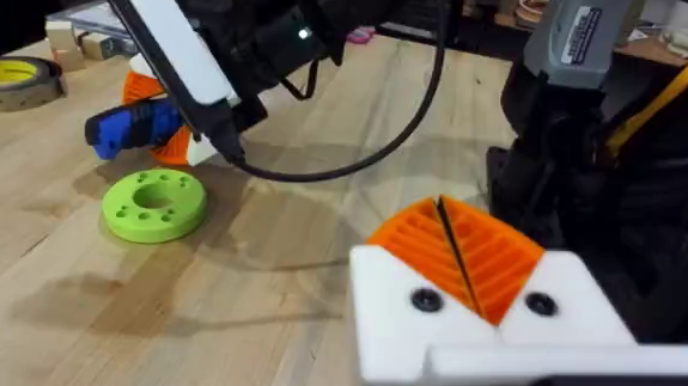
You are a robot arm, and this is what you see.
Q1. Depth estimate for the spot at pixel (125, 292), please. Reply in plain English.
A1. About 33.0 cm.

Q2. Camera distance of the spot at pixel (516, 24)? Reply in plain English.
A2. That's 167.3 cm.

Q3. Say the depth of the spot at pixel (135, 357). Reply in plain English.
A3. It's about 29.0 cm away.

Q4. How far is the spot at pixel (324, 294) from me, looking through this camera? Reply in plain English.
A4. About 35.6 cm from the camera.

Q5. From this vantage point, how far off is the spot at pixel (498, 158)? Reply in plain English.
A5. Depth: 54.9 cm.

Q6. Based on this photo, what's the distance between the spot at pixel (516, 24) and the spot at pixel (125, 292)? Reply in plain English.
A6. Best guess: 173.0 cm.

